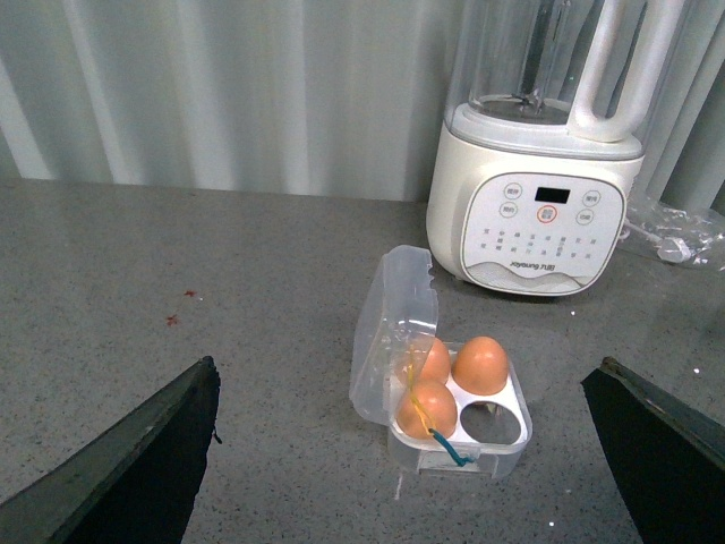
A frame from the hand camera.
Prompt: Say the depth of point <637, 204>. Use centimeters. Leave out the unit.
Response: 66.0

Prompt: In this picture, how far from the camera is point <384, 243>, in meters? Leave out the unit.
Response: 0.616

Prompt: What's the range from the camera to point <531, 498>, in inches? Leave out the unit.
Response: 12.1

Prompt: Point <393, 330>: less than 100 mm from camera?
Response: no

